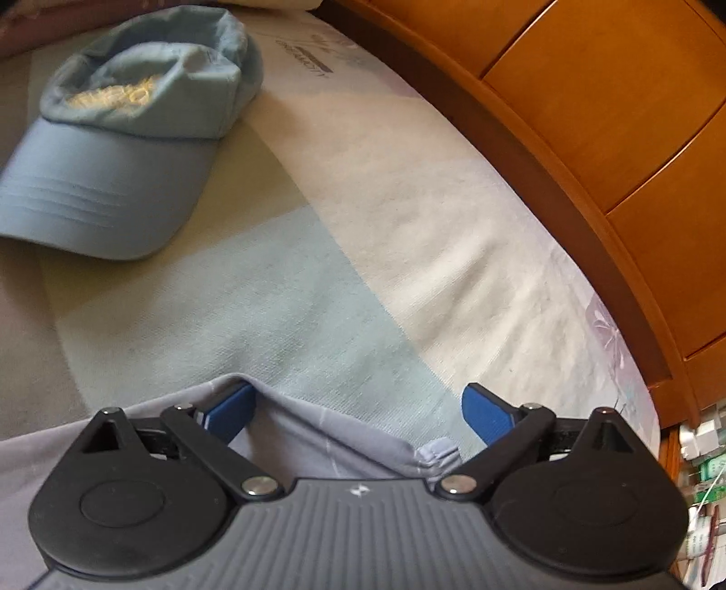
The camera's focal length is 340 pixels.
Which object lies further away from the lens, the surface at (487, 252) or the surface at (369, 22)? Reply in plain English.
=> Farther: the surface at (369, 22)
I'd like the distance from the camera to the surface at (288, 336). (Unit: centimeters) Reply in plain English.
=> I'd estimate 17.0cm.
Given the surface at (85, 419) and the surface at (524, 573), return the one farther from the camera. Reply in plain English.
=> That would be the surface at (85, 419).
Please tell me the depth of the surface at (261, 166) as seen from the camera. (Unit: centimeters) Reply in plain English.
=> Maybe 21.5cm.
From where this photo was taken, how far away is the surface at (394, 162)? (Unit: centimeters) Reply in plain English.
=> The camera is 28.9cm from the surface at (394, 162).
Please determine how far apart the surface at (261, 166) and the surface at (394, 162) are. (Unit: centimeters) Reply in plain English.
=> They're about 12.9cm apart.
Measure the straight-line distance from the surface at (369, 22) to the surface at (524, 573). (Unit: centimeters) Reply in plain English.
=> I get 62.8cm.
